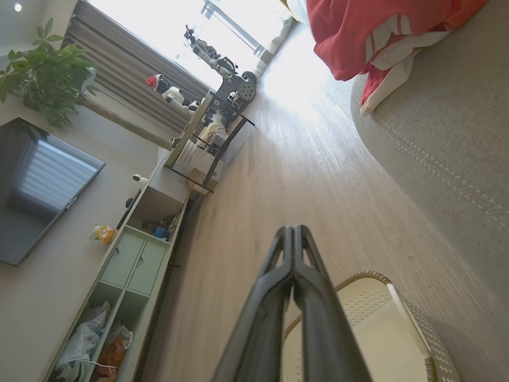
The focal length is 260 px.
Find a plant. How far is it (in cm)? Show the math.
Location: (45, 73)
Edges: (10, 51), (80, 89)
Size in pixels = sqrt((80 - 10)^2 + (89 - 51)^2) = 80 px
Actual size: about 81.4 cm
Depth = focal length * actual size / size in pixels = 260 * 81.4 / 80 = 264.6 cm
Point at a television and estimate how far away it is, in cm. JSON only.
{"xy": [22, 173], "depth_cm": 200.3}
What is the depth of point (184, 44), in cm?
342.9
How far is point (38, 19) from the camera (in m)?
3.004
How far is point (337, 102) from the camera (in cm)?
124.4
